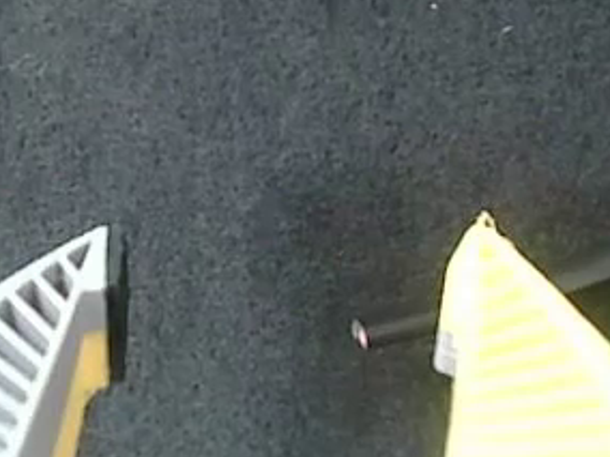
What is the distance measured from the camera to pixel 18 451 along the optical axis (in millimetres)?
90

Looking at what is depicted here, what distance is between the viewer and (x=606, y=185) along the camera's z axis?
14.0 cm

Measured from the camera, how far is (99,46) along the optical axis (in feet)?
0.512

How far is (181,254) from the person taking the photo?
0.497 feet

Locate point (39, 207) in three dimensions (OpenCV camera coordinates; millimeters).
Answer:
(-43, -3, 157)

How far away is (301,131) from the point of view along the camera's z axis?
0.149 meters

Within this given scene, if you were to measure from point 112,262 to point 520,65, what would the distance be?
0.214 feet

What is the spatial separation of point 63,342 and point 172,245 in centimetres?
4.9

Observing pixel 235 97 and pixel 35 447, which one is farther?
pixel 235 97

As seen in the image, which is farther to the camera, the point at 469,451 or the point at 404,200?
the point at 404,200

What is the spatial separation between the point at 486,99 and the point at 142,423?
70 millimetres

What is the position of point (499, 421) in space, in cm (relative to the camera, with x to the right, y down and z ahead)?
(1.8, 1.8, 9.9)

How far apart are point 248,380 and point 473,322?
4.6 centimetres

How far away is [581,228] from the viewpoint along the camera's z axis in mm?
140

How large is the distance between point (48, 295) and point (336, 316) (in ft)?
0.161

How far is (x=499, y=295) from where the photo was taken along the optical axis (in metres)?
0.117

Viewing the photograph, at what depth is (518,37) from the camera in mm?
143

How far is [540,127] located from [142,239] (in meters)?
0.061

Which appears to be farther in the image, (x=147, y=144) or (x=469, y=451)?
(x=147, y=144)

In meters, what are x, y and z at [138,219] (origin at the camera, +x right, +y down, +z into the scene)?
(-0.026, -0.001, 0.153)

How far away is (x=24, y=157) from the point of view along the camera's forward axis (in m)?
0.158
